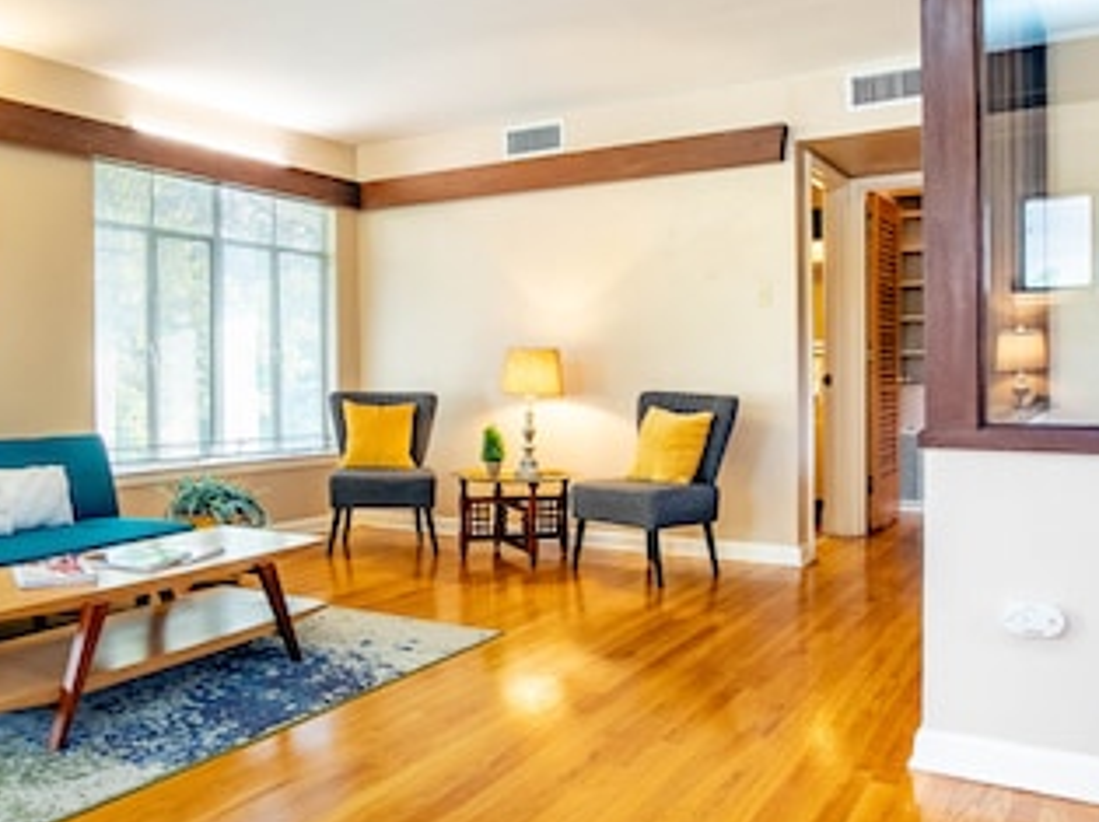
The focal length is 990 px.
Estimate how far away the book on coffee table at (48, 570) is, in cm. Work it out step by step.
Endpoints: (11, 576), (94, 568)
True size ≈ 27.3 cm
Size in pixels = √((94 - 11)² + (576 - 568)²) = 83 px
Depth = focal length · true size / size in pixels = 990 · 27.3 / 83 = 325.6 cm
